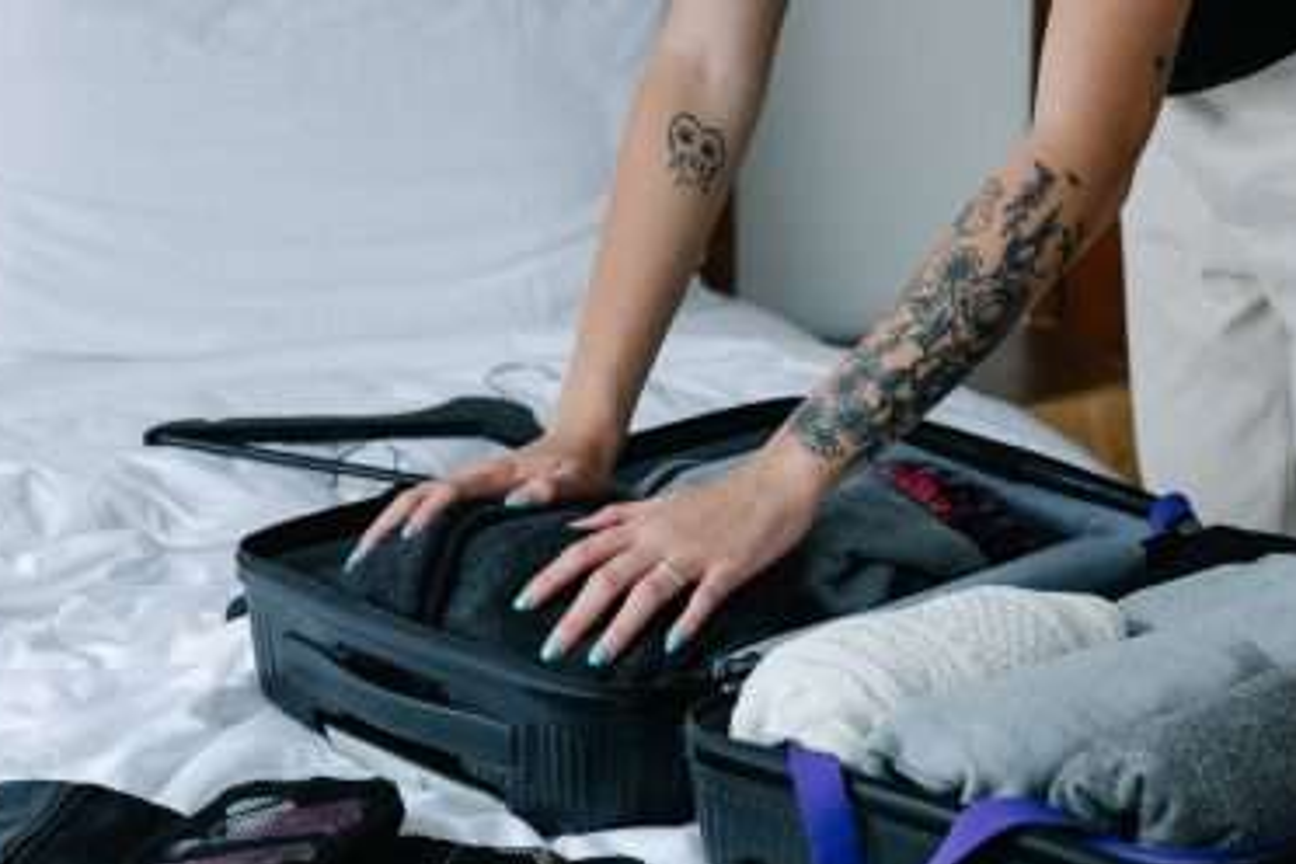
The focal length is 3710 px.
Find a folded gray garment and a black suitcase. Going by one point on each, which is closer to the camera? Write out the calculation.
Folded gray garment: pixel (1276, 754), depth ≈ 171.0 cm
Black suitcase: pixel (510, 695), depth ≈ 193.2 cm
Comparison: 171.0 < 193.2
Closer to the camera: folded gray garment
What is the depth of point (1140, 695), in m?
1.784
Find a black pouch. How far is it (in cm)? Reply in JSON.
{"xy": [19, 855], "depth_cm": 187.6}
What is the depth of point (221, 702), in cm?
211.1
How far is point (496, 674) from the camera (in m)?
1.932
